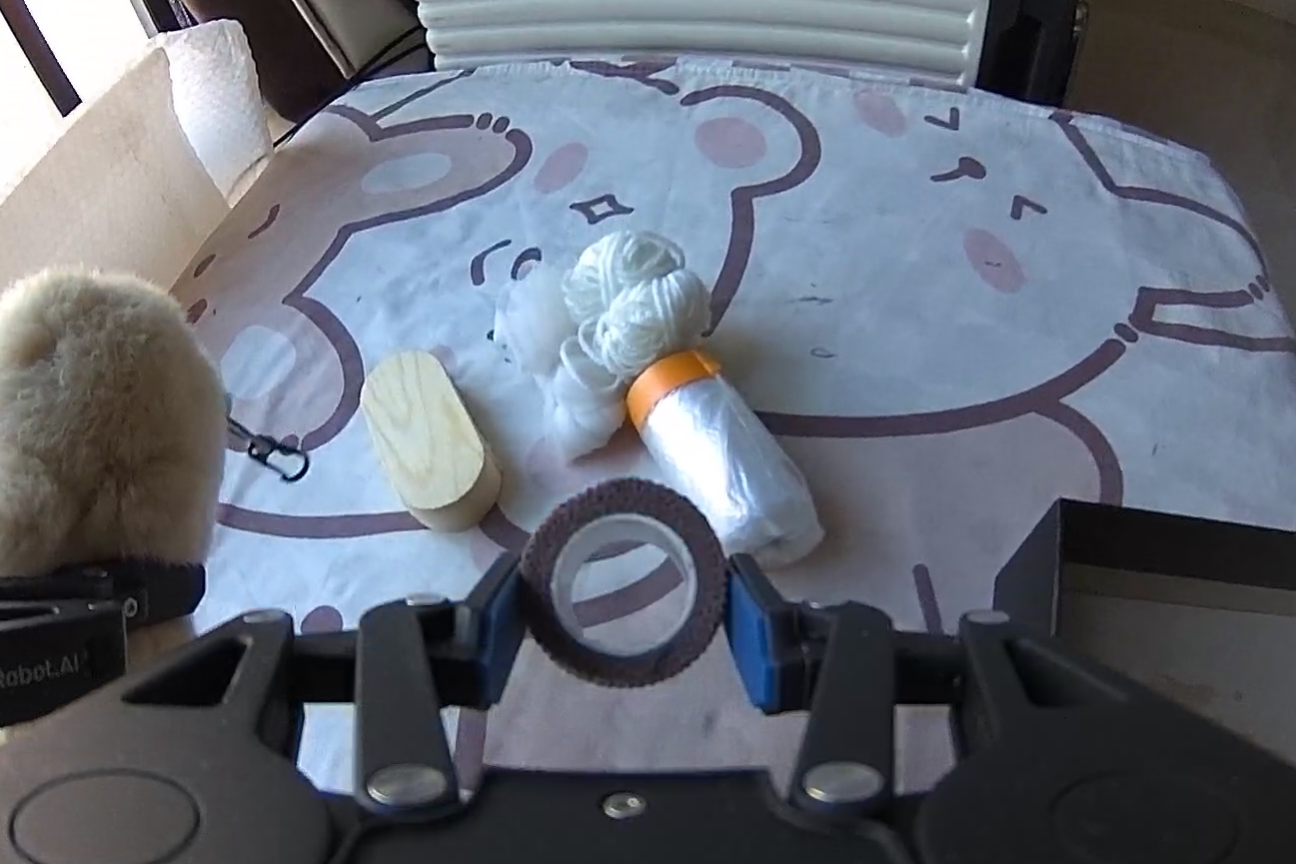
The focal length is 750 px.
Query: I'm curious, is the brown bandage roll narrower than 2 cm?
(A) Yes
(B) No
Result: B
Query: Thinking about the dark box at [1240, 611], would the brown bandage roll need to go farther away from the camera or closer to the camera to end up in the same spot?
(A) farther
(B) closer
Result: A
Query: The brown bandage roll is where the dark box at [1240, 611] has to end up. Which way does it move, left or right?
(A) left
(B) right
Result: A
